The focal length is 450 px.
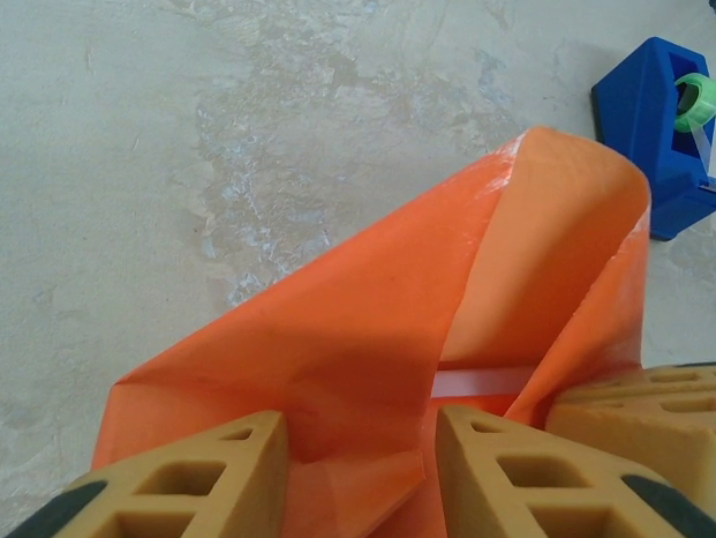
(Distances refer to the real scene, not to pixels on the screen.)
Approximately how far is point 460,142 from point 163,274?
23.5 cm

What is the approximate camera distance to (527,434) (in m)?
0.077

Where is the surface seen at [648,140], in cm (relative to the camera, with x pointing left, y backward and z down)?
(-22.8, -34.9, -10.1)

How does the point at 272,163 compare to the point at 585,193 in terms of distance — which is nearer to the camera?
the point at 585,193

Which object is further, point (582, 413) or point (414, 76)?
point (414, 76)

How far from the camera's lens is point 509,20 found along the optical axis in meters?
0.422

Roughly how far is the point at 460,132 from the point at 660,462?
306 millimetres

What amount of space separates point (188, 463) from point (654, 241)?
0.420 metres

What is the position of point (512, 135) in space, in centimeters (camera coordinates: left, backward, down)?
(-12.8, -36.9, -11.0)

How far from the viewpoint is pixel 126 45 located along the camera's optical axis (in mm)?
284

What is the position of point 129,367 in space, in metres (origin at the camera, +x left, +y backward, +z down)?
(0.115, -0.224, 0.049)

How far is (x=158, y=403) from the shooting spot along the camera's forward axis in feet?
0.305

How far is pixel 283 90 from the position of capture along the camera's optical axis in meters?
0.311

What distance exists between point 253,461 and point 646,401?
0.273 ft

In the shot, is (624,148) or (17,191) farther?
(624,148)

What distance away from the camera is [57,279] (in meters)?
0.227

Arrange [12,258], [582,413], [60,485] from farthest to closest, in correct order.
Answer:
[12,258], [60,485], [582,413]

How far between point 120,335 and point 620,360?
22.0 cm

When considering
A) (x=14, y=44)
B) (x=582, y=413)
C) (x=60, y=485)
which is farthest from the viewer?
(x=14, y=44)

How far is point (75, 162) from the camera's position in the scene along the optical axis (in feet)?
0.818

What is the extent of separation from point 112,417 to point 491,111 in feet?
1.180

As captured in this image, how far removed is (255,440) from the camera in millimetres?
77

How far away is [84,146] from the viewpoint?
25.4 centimetres
